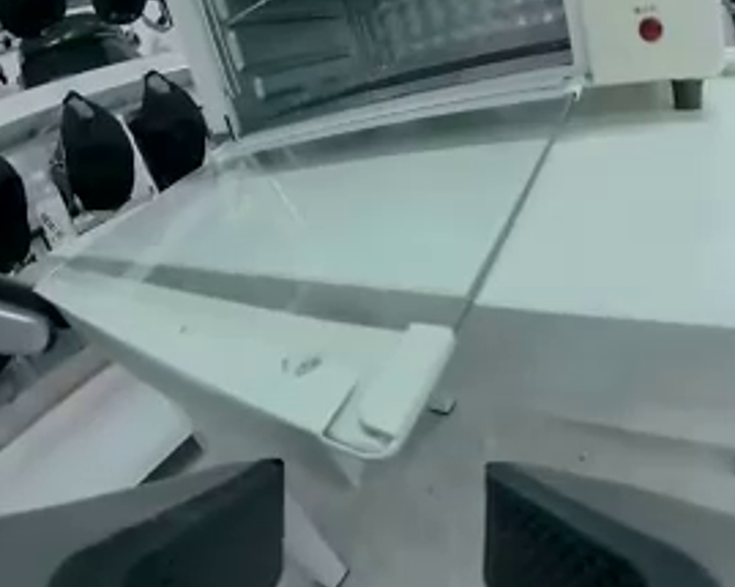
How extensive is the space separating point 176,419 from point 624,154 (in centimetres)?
117.5

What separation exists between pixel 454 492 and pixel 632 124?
0.860 m

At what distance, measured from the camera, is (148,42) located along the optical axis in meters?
1.416

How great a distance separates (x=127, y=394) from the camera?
1.201m

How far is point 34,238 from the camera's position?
751mm

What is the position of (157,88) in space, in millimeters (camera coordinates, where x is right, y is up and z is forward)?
(-501, 472, 842)

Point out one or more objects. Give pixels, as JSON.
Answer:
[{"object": "handle", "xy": [383, 389]}]

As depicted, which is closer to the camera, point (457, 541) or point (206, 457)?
point (457, 541)

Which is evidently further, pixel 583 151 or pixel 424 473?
pixel 424 473

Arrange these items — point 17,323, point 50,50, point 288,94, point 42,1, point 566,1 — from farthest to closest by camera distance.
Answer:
point 50,50 > point 42,1 > point 288,94 > point 17,323 > point 566,1

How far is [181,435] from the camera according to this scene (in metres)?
1.037

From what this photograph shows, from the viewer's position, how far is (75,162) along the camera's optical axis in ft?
2.362

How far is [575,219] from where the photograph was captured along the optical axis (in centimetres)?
12.4

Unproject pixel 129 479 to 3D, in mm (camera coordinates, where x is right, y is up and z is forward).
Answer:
(-605, -481, 943)

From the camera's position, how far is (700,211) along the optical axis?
4.32 inches

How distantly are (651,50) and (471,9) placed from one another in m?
0.317

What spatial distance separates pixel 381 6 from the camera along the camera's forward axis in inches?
17.70

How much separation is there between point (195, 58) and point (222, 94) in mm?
46
